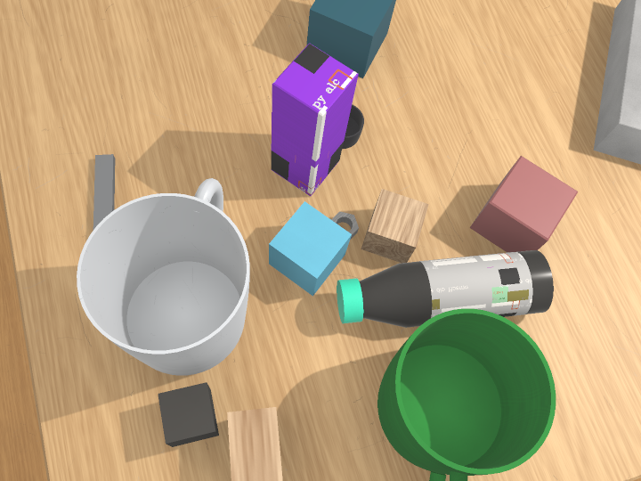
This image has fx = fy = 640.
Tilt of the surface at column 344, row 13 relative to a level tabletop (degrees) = 0
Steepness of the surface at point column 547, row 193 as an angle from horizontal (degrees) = 0
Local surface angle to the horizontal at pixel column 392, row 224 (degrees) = 0
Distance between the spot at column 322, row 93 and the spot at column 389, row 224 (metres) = 0.108
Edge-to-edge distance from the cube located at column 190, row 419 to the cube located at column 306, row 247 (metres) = 0.095
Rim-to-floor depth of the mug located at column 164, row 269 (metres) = 0.098
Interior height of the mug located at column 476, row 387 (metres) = 0.076
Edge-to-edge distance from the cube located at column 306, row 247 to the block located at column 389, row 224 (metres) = 0.013
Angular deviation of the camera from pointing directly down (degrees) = 22
